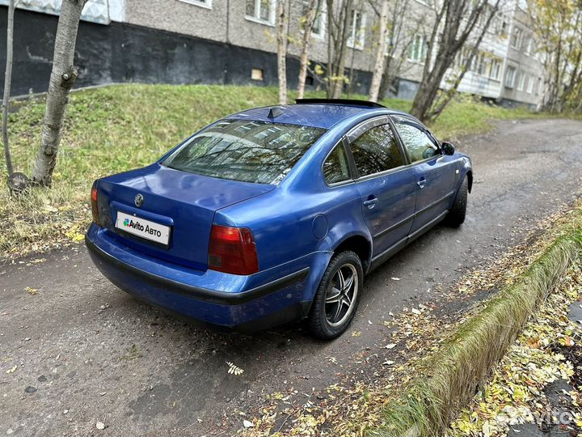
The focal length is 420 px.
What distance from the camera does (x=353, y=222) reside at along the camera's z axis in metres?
2.98

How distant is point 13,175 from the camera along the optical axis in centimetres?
496

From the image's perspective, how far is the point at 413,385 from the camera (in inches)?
90.0

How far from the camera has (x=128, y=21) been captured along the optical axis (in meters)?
10.1

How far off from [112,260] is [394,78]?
50.1ft

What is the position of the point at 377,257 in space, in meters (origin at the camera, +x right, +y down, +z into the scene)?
(0.72, 0.32, 3.45)

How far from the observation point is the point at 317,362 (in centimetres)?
278

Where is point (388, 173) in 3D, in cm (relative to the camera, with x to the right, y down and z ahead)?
(81, -37, 348)

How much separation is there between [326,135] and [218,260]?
4.20ft

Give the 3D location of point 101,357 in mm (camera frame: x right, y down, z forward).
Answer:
(-1258, 920, 2775)

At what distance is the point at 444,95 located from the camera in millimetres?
13172

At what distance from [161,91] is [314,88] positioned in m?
6.84

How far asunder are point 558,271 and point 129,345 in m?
3.55

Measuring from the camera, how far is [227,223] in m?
2.29

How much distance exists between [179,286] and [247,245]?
1.62 feet

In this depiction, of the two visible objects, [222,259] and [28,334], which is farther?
[28,334]

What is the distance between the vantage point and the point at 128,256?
8.86 feet

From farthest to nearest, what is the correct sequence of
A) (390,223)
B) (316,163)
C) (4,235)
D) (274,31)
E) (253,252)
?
(274,31)
(4,235)
(390,223)
(316,163)
(253,252)

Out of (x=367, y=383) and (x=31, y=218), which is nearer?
(x=367, y=383)

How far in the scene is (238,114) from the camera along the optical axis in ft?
12.1

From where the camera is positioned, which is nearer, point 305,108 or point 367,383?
point 367,383

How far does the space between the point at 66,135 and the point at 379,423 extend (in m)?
7.13

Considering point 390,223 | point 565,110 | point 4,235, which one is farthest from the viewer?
point 565,110
